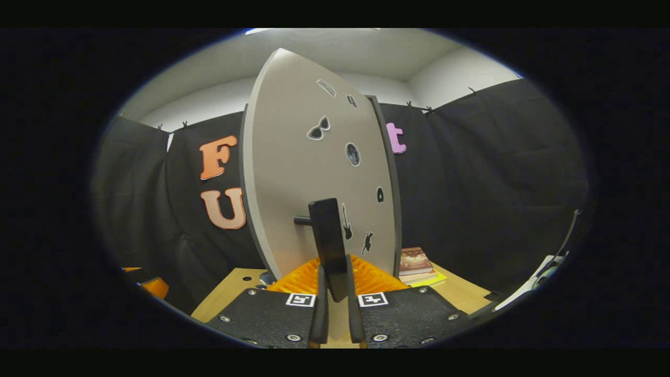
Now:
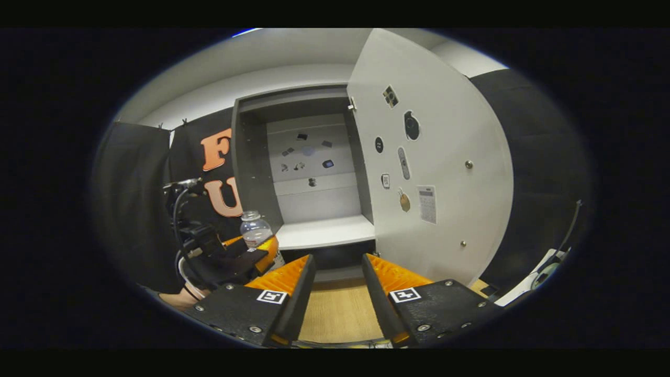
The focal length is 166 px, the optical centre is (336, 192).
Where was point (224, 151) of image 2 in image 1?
[224, 159]
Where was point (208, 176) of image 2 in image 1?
[205, 185]
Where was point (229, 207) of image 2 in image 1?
[226, 219]
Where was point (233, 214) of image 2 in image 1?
[230, 226]
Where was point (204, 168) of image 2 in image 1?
[201, 177]
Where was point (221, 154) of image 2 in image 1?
[220, 162]
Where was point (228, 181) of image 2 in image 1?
[227, 192]
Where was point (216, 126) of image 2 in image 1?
[217, 133]
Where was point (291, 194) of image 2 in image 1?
hidden
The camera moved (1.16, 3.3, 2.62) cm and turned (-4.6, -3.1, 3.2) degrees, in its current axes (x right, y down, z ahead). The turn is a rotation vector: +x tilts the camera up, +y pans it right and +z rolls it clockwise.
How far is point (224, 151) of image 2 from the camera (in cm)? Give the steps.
Same point in image 1: (224, 159)
Lens distortion: too large to triangulate
Depth by eye ≈ 77.2 cm
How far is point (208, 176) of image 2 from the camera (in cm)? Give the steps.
Same point in image 1: (205, 185)
Lens distortion: too large to triangulate
Depth by eye ≈ 76.8 cm
